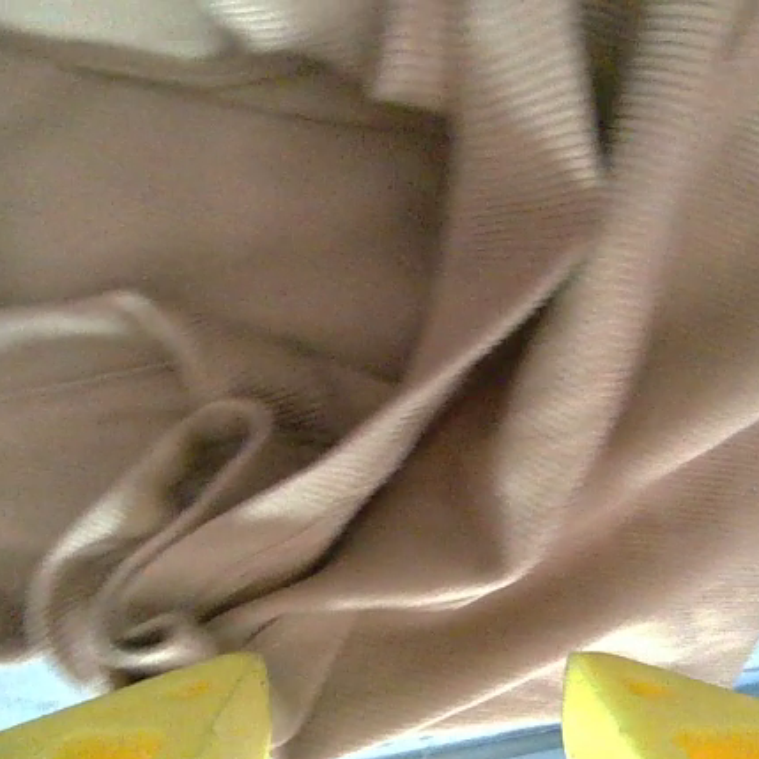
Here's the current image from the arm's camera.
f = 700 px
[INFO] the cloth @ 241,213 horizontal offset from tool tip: Left: 3.5 cm
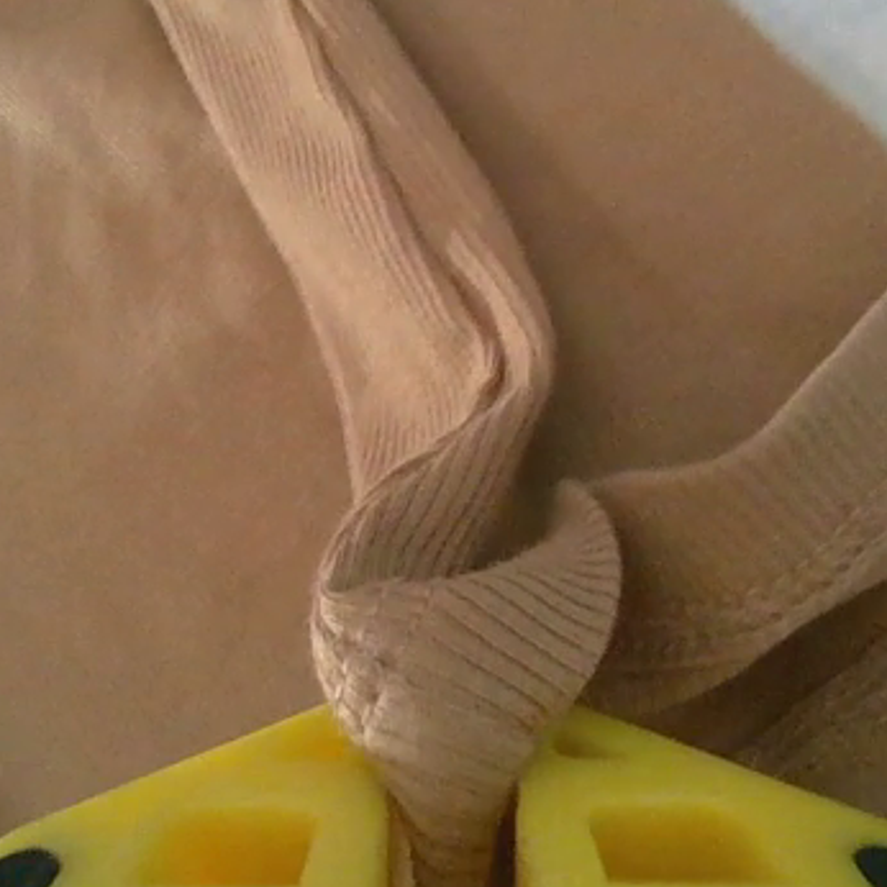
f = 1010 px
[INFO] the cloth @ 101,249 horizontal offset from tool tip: Left: 5.6 cm
